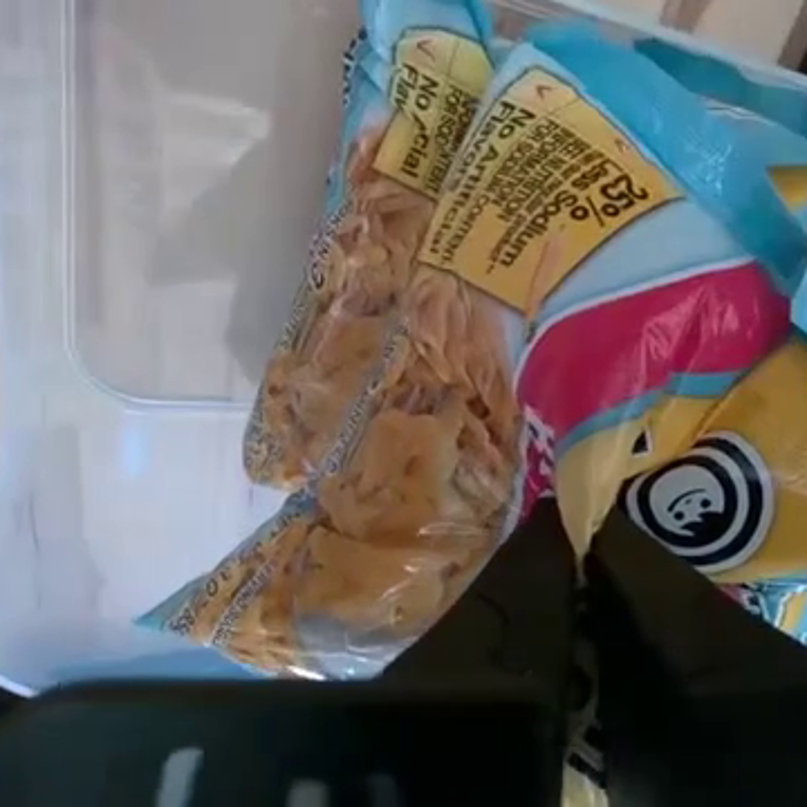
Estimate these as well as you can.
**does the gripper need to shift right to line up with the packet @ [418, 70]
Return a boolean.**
false

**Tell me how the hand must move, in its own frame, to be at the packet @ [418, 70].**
2.5 cm left; 6.7 cm up; 3.9 cm forward

